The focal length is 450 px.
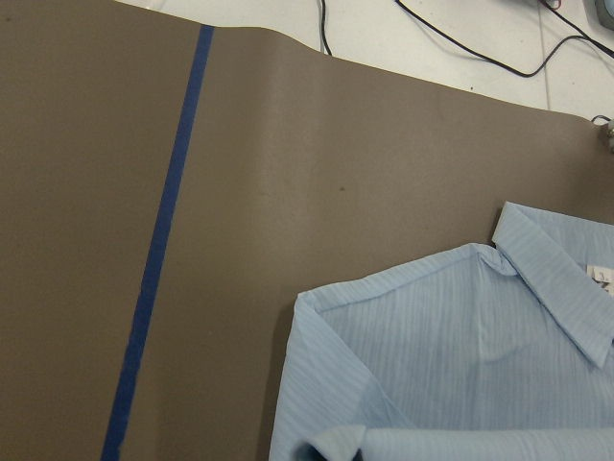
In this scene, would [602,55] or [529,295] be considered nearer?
[529,295]

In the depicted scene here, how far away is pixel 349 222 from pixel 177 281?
0.415 ft

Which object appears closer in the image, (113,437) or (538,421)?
(113,437)

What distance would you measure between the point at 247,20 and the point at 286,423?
1.335 ft

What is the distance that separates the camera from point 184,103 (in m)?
0.322

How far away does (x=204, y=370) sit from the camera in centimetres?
27.0

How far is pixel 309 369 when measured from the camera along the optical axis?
0.284m

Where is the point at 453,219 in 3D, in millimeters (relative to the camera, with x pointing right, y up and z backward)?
(113, 11, -347)

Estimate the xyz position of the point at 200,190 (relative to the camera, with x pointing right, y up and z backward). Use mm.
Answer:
(-73, 29, -305)

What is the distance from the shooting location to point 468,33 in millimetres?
560

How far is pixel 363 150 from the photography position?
34.7cm

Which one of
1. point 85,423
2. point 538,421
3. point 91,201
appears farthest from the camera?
point 538,421

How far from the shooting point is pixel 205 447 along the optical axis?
257mm

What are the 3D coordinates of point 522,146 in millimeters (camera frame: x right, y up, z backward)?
(186, 75, -385)

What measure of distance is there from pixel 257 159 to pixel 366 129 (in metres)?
0.094

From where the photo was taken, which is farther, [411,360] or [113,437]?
[411,360]

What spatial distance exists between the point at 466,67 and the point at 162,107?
38.8 cm

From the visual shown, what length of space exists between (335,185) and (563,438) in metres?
0.217

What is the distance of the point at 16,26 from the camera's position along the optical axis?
1.019 ft

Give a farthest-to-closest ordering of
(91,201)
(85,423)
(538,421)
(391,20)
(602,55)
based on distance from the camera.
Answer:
(602,55) → (391,20) → (538,421) → (91,201) → (85,423)

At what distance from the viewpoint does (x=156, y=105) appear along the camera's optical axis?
317mm

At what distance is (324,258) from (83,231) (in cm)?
15.6

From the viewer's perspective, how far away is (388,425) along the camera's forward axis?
28.5 centimetres
